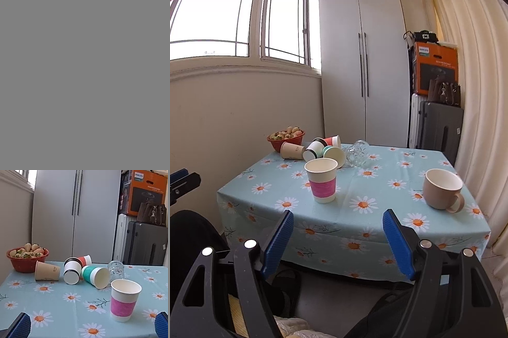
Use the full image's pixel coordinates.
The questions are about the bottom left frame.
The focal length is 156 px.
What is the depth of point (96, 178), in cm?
160.1
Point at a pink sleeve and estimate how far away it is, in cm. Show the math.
Pixel: (123, 308)
Opposite edges: (110, 305), (133, 310)
Size in pixels = √((133 - 110)² + (310 - 305)²) = 24 px
True size ≈ 5.6 cm
Distance = focal length · true size / size in pixels = 156 · 5.6 / 24 = 36.4 cm
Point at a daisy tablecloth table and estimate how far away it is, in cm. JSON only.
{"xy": [68, 336], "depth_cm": 31.0}
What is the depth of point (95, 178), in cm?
160.1
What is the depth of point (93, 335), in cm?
32.2
